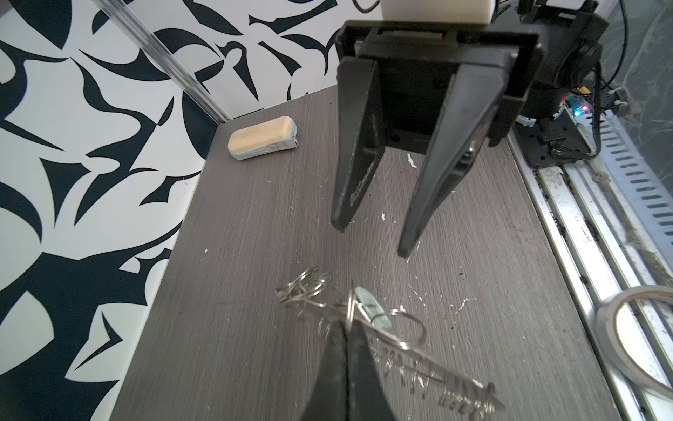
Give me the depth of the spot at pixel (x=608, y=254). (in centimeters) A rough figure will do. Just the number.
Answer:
27
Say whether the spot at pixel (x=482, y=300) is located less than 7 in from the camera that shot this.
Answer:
No.
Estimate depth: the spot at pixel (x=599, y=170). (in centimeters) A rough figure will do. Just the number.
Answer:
31
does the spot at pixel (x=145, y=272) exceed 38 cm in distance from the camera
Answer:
Yes.
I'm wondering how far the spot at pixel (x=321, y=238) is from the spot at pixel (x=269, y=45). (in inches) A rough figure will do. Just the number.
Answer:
20
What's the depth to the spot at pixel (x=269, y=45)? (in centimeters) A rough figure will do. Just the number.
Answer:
60
